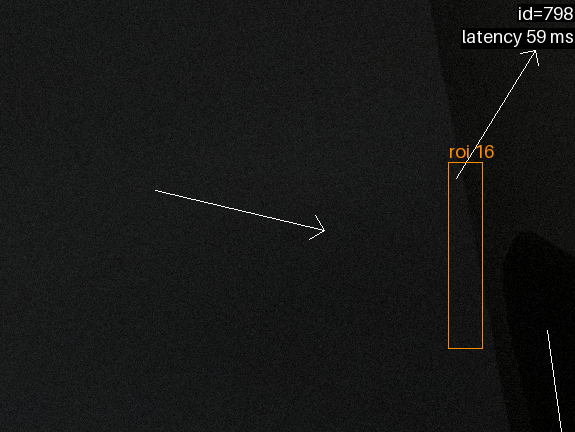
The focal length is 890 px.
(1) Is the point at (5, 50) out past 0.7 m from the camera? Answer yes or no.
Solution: No
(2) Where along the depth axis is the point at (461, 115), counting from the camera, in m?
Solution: ~0.399 m
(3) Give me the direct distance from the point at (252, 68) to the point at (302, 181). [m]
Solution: ~0.050 m
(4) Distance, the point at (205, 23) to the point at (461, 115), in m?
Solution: ~0.127 m
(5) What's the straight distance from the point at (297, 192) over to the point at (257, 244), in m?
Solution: ~0.027 m
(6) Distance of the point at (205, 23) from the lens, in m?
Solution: ~0.347 m
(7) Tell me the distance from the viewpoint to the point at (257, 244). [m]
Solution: ~0.354 m
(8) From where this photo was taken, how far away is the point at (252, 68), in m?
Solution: ~0.355 m
